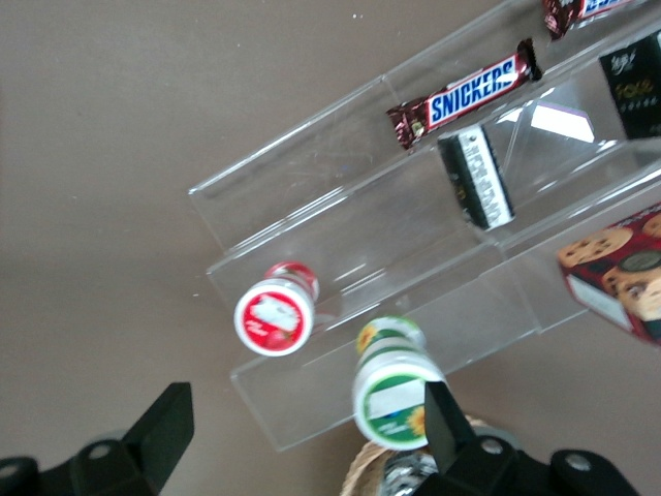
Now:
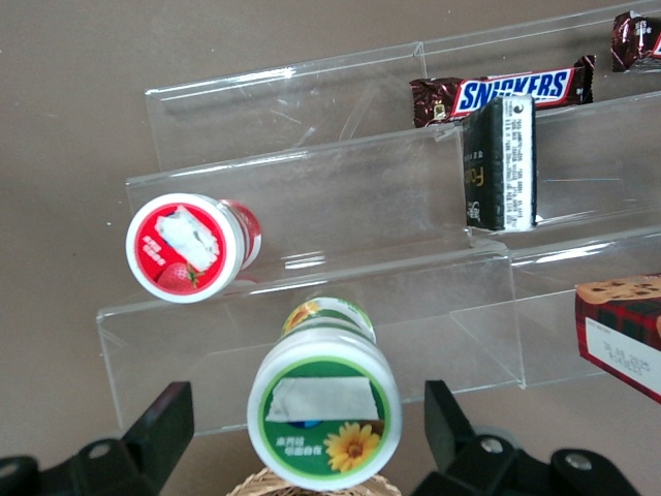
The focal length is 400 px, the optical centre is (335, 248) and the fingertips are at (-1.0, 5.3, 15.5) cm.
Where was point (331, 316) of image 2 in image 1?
[386, 337]
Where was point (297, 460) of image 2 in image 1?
[393, 436]
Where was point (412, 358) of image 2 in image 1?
[453, 338]
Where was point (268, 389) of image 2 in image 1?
[365, 402]
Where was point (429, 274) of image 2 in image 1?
[445, 278]
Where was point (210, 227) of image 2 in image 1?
[287, 301]
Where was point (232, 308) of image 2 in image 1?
[318, 343]
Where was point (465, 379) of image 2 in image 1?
[494, 341]
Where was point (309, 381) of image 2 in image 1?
[386, 391]
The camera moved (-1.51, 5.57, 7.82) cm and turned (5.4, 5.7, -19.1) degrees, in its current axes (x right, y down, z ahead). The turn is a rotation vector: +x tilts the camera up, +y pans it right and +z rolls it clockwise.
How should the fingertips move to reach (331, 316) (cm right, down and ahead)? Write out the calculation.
Same point in image 1: (386, 337)
Lens distortion: small
With the camera's turn undone = (386, 337) rotated by (-5.4, -5.7, 19.1) degrees = (309, 382)
Shift in y = 382 − 316 = 66 px
Pixels from centre = 382 − 248 = 134 px
Depth = (focal length × move down − pixels from centre × move ahead) ÷ shift = (400 × 5.57 − 134 × 7.82) ÷ 66 = (2228 − 1047.88) ÷ 66 = 1180.12 ÷ 66 = 17.9 cm
Right of the camera = (x − centre x) × depth ÷ focal length = (331 − 335) × 17.9 ÷ 400 = -0.2 cm
Down from the camera = (y − centre y) × depth ÷ focal length = (316 − 248) × 17.9 ÷ 400 = 3.0 cm
From the fingertips = (right, down, depth) − fingertips = (-0.2, 3.0, 17.9) − (-1.0, 5.3, 15.5) = (0.8, -2.3, 2.4) cm
Is that point where the fingertips would close? no
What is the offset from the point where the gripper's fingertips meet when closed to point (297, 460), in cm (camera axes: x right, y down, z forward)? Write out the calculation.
Same point in image 1: (393, 436)
Lens distortion: small, but the shift is too small to rely on once the turn is undone
Depth by eye ≈ 13.6 cm
Right of the camera = (x − centre x) × depth ÷ focal length = (297 − 335) × 13.6 ÷ 400 = -1.3 cm
Down from the camera = (y − centre y) × depth ÷ focal length = (460 − 248) × 13.6 ÷ 400 = 7.2 cm
From the fingertips = (right, down, depth) − fingertips = (-1.3, 7.2, 13.6) − (-1.0, 5.3, 15.5) = (-0.3, 1.9, -1.9) cm
Is that point where the fingertips would close? maybe
